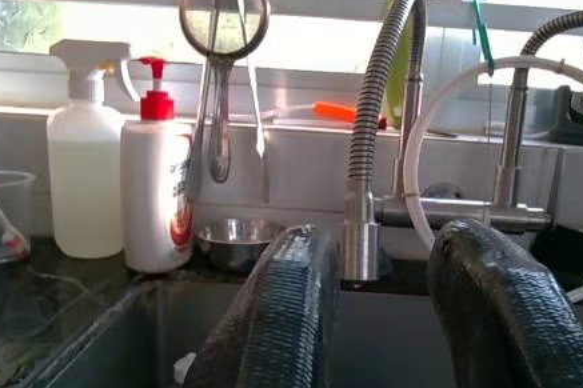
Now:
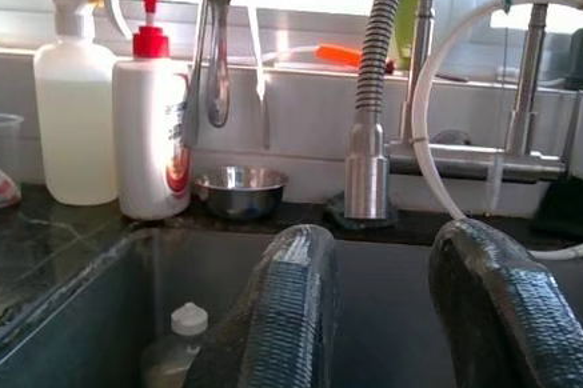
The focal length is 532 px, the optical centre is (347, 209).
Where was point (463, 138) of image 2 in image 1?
[453, 190]
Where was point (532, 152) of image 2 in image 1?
[519, 204]
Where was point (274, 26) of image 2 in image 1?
[273, 84]
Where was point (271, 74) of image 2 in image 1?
[270, 131]
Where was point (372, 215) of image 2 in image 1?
[366, 276]
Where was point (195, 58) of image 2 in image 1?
[198, 117]
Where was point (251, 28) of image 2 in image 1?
[251, 87]
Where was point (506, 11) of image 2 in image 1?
[490, 74]
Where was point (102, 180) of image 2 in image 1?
[108, 234]
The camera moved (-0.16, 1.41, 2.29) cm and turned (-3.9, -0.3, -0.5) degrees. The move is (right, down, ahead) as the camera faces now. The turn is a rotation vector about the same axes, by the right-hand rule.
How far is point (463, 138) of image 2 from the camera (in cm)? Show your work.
Match in image 1: (453, 190)
Lens distortion: small
With the camera's turn undone = (453, 190) rotated by (3.9, 0.3, 0.5) degrees = (457, 155)
Parallax in y = 155 - 138 = 17 px
Pixels from centre = 155 - 209 = -54 px
Depth = (focal length × move down - pixels from centre × move ahead) / parallax = (532 × 1.41 - (-54) × 2.29) / 17 = (750.12 - (-123.66)) / 17 = 873.78 / 17 = 51.4 cm
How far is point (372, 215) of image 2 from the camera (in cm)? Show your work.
Match in image 1: (366, 276)
Lens distortion: small
With the camera's turn undone = (366, 276) rotated by (3.9, 0.3, 0.5) degrees = (368, 240)
Parallax in y = 240 - 215 = 25 px
Pixels from centre = 240 - 209 = 31 px
Depth = (focal length × move down - pixels from centre × move ahead) / parallax = (532 × 1.41 - 31 × 2.29) / 25 = (750.12 - 70.99) / 25 = 679.13 / 25 = 27.2 cm
